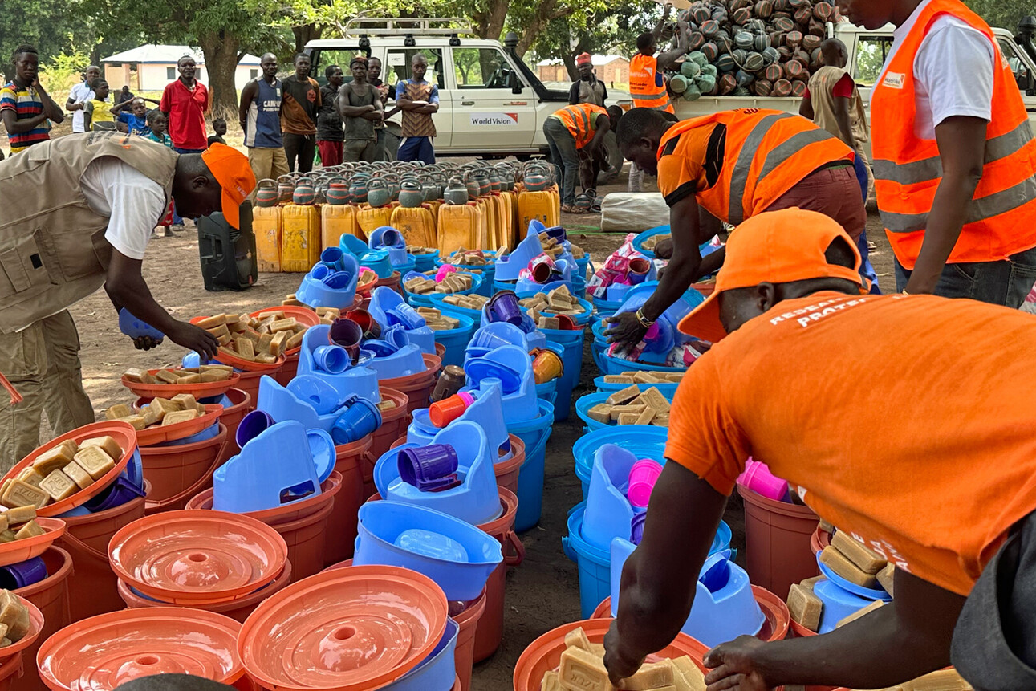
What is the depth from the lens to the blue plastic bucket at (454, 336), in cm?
490.2
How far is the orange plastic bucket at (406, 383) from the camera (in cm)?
409.8
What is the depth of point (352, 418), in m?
3.398
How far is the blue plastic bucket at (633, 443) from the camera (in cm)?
335.0
